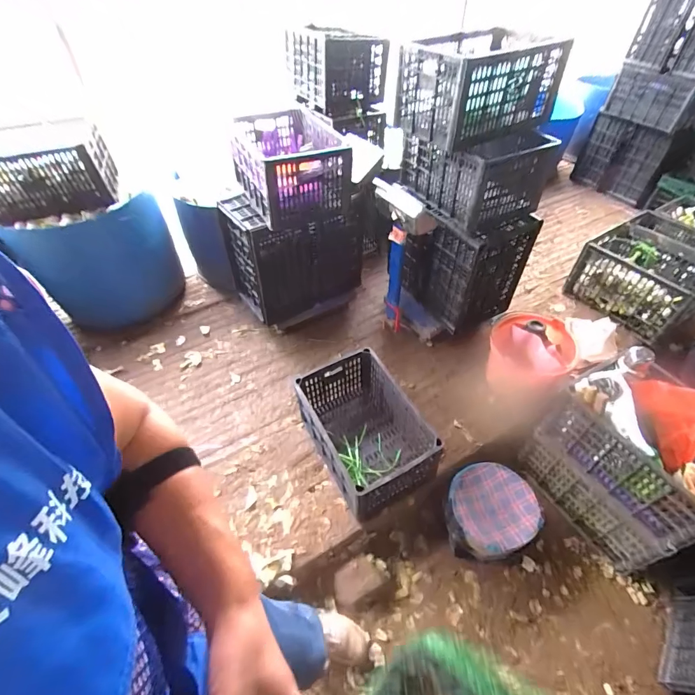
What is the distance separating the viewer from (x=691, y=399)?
999mm

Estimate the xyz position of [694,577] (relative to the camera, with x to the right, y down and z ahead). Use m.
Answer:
(0.970, 0.643, 1.060)

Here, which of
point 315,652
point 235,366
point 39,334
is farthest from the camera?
point 235,366

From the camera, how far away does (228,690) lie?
0.26 meters

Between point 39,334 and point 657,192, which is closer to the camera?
point 39,334

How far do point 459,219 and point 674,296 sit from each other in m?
1.04

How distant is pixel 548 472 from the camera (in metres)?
1.24

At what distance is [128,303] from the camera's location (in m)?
1.74

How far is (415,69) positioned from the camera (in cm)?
111.0

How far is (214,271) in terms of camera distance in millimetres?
1945

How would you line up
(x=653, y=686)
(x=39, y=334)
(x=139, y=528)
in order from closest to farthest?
(x=39, y=334), (x=139, y=528), (x=653, y=686)

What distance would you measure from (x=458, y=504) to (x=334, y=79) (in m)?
1.80

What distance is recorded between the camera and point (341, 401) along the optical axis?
1.42 metres

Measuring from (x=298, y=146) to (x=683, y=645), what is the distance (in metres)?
1.93

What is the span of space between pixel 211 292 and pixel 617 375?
66.10 inches

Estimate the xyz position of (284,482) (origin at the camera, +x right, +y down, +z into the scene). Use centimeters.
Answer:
(-20.5, 44.0, 124.1)

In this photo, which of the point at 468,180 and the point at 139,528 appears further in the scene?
the point at 468,180

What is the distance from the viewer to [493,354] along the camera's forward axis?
141.3cm

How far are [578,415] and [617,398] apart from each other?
0.393 feet

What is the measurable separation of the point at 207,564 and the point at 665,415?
3.987 ft

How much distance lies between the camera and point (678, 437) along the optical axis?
99.5 cm

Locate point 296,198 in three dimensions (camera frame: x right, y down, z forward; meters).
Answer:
(-0.165, -0.478, 1.222)
